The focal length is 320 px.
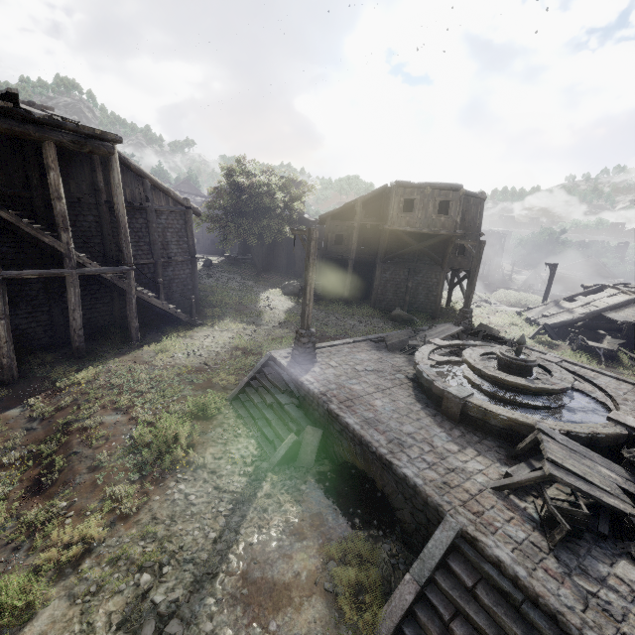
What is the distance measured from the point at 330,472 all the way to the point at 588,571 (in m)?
5.39

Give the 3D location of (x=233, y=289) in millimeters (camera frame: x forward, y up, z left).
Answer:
(26172, 2331, 6911)

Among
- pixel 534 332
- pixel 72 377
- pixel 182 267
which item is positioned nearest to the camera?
pixel 72 377

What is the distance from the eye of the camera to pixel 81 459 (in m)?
8.59

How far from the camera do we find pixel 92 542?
20.9 ft

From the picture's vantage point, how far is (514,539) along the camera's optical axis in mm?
5574

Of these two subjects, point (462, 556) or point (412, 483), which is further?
point (412, 483)

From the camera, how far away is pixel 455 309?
28266 mm

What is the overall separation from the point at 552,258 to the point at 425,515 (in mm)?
79566

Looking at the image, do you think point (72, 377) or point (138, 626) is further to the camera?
point (72, 377)

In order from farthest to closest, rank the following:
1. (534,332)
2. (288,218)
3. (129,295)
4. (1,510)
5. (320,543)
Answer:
(288,218)
(534,332)
(129,295)
(1,510)
(320,543)

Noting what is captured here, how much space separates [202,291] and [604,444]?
77.6ft

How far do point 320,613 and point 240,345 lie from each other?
12.1 metres

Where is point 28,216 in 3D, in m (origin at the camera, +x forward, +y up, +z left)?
(13.24, 4.20, 12.06)

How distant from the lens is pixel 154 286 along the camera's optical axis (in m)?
18.4

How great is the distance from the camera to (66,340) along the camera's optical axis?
1527cm

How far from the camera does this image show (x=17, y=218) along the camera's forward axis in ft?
37.3

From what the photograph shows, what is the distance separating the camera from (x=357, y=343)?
14094 mm

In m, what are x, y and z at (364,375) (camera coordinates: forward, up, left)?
(11.17, -2.04, -1.66)

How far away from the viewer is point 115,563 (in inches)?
239

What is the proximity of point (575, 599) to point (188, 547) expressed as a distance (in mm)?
6737

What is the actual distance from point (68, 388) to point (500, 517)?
551 inches

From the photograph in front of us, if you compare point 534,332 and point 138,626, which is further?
point 534,332
